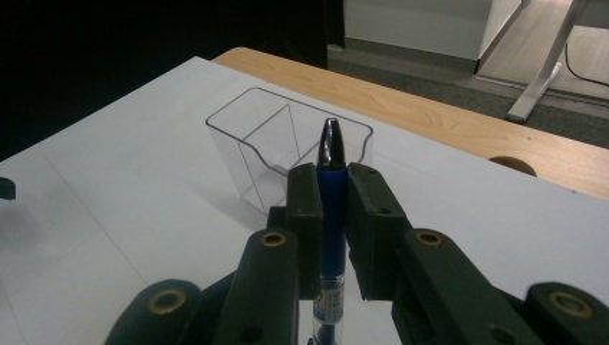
Q1. Camera distance of point <76, 302>? Report lengths in cm. Round it. Write numbers in words.
A1. Twenty-seven centimetres.

Q2. Measure the straight-line distance from point <491, 130> to point <536, 109>. Report lengths in cm. Round it. Write numbers in words.
A2. One hundred eighteen centimetres.

Q3. Let me check the distance from point <76, 302> to point <537, 155>. Report lengths in cm. Round it. Write numbers in words.
A3. Forty-seven centimetres.

Q4. How much depth separates point <537, 155> from point <141, 164>? Report lengths in cm. Round it. Write numbers in words.
A4. Five centimetres.

